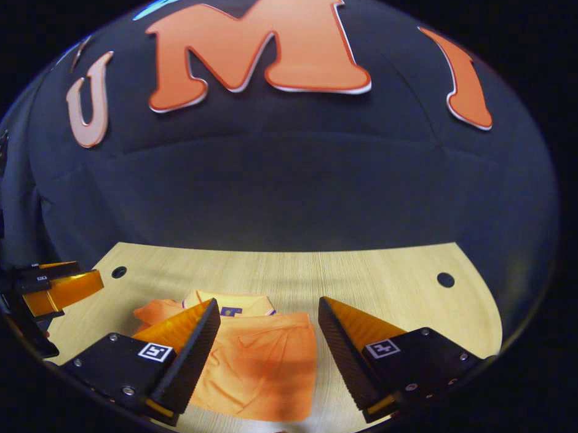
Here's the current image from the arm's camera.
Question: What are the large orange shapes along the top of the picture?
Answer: They are big cut-out letters, including an M.

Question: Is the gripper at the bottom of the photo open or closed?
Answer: The gripper is open, with its two fingers spread apart.

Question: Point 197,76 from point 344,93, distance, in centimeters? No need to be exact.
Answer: 23 cm.

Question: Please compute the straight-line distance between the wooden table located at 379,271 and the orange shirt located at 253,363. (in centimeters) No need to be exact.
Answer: 31 cm.

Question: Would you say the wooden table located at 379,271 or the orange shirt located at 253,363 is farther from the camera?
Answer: The wooden table.

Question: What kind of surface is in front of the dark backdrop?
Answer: It is a light wood-grain tabletop.

